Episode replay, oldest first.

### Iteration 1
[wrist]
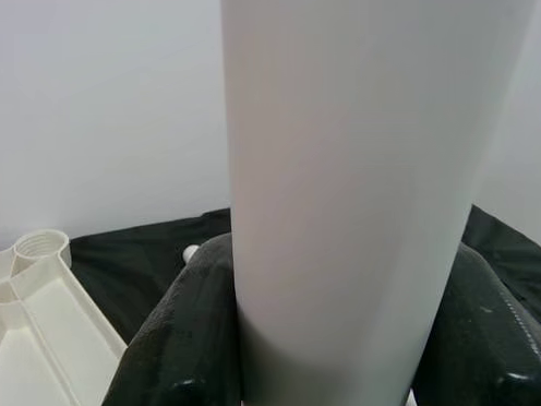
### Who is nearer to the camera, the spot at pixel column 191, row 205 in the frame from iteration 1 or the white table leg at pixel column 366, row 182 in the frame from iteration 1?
The white table leg at pixel column 366, row 182 in the frame from iteration 1, it seems.

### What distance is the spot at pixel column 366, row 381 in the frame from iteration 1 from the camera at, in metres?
0.064 m, roughly.


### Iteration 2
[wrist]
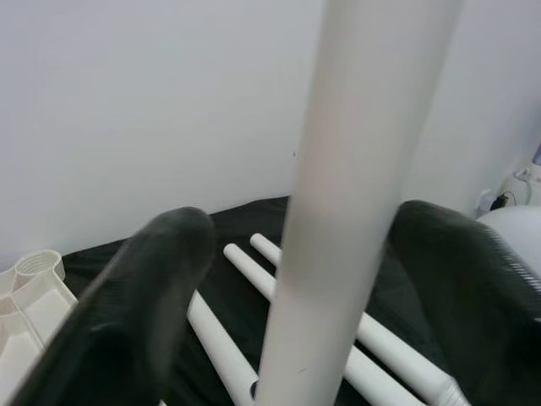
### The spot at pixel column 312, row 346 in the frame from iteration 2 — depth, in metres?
I'd say 0.101 m.

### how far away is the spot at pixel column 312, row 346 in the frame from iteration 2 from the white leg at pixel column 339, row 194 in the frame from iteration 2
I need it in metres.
It comes to 0.048 m.

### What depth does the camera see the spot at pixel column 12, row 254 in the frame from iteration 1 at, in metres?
Looks like 0.468 m.

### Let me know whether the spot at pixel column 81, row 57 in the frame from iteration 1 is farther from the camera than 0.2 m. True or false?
true

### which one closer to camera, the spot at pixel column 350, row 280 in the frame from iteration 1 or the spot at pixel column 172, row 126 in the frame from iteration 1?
The nearer one is the spot at pixel column 350, row 280 in the frame from iteration 1.

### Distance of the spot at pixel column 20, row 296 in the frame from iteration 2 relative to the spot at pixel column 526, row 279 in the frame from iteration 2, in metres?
About 0.572 m apart.

